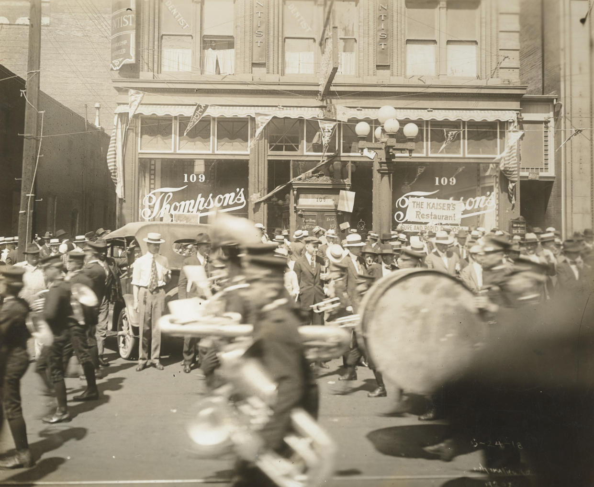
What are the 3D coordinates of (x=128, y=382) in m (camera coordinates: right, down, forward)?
(-2.26, 1.85, 6.35)

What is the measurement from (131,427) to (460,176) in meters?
4.63

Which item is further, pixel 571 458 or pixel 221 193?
pixel 221 193

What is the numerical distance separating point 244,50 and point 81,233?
20.0 feet

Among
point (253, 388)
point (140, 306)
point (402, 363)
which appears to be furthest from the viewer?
point (140, 306)

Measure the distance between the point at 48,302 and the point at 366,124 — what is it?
4130mm

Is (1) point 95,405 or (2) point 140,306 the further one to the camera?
(2) point 140,306

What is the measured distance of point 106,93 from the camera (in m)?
9.86

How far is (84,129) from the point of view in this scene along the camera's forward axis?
832 centimetres

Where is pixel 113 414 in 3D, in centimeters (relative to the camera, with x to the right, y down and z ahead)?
(-198, 185, 513)

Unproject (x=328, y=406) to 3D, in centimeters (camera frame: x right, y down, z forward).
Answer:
(36, 185, 540)

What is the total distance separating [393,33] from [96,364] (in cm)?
582

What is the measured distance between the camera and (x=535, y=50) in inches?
185

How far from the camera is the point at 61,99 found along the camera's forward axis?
25.8 feet

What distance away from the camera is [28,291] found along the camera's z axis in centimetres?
479

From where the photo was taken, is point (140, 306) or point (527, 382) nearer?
point (527, 382)

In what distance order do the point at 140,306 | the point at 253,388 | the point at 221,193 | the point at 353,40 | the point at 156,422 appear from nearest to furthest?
the point at 253,388, the point at 156,422, the point at 353,40, the point at 140,306, the point at 221,193

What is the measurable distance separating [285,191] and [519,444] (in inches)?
215

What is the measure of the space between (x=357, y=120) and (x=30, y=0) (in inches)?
148

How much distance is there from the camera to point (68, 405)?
5449 mm

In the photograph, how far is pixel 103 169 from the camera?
10609 mm

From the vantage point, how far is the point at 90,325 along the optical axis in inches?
227

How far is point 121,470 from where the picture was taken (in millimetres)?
3777
